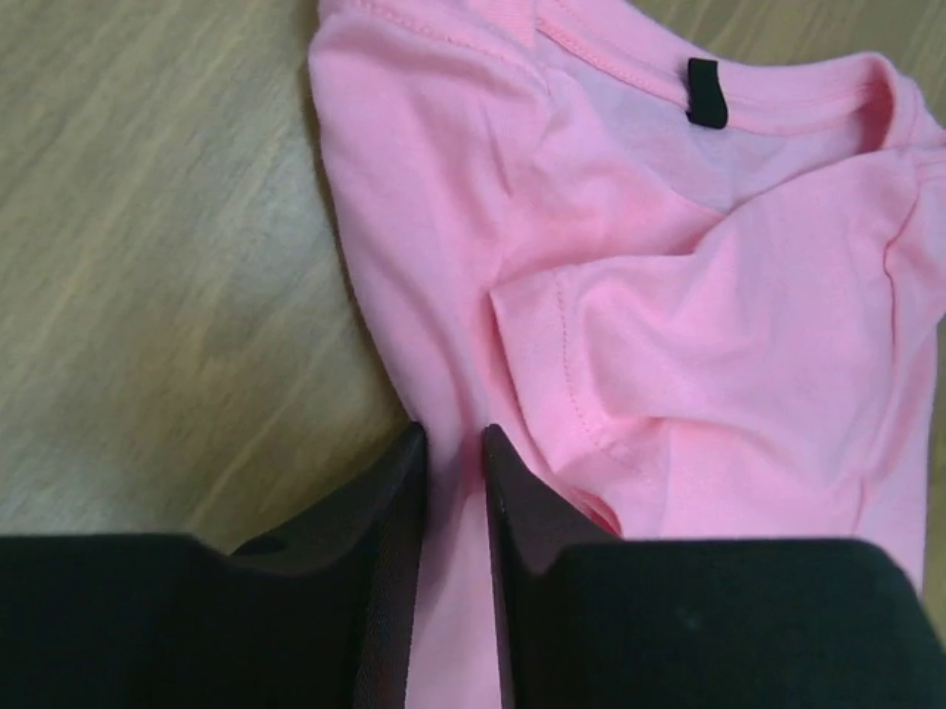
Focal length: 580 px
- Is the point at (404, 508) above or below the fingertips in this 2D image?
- below
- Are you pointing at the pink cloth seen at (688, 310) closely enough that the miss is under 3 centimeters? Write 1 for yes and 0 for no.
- 0
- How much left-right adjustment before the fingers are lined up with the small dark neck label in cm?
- 8.0 centimeters right
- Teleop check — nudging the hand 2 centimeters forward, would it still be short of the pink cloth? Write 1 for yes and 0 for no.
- 1
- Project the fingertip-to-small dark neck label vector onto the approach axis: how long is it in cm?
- approximately 9.7 centimeters
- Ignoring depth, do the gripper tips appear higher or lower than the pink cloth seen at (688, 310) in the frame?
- lower
